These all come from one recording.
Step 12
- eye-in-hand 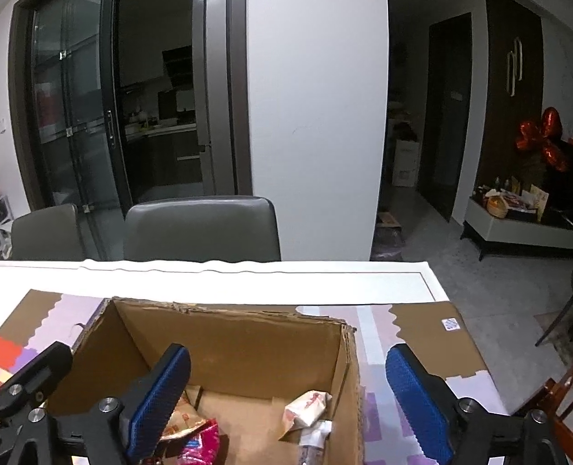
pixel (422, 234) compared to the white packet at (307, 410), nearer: The white packet at (307, 410).
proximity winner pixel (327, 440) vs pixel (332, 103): Pixel (327, 440).
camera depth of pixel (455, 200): 7.7 ft.
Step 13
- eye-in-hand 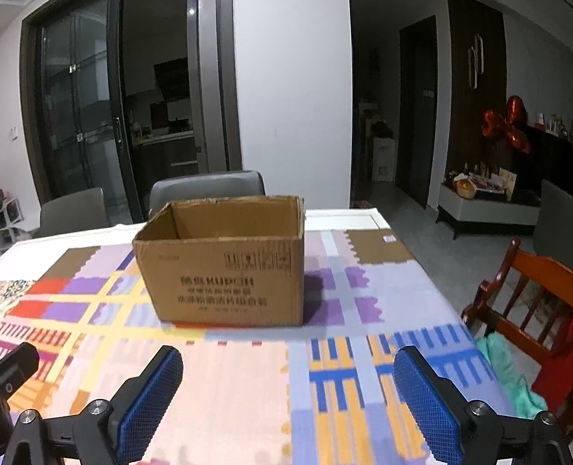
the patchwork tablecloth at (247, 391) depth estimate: 1.0 ft.
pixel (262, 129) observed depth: 4.7 ft.
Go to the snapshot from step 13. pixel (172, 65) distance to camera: 9.7 ft.
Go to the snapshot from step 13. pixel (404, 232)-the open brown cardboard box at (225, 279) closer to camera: The open brown cardboard box at (225, 279).
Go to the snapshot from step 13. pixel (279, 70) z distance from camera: 4.2 ft.
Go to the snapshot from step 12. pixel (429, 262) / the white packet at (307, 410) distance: 6.3 ft.
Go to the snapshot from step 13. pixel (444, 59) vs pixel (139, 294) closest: Pixel (139, 294).
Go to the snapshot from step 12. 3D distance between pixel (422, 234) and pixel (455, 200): 1.8 ft.
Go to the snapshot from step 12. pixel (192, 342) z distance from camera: 0.8 ft.
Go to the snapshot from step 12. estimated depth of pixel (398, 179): 10.6 ft.
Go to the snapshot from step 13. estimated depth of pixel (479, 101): 6.2 ft.
